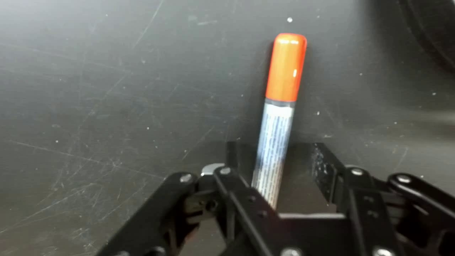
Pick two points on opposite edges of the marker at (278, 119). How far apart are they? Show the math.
Physical size ≈ 1.8 cm
Edges: (262, 117), (292, 122)
Size in the image = √((292 - 262)² + (122 - 117)²) = 30 px
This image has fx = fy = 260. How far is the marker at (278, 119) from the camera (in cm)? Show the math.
Depth = focal length · physical size / size in the image = 260 · 1.8 / 30 = 15.6 cm
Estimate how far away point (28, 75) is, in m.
0.167
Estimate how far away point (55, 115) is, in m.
0.174
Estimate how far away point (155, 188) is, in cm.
18.9
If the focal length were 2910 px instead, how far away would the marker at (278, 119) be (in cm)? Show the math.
Depth = focal length · physical size / size in the image = 2910 · 1.8 / 30 = 174.6 cm
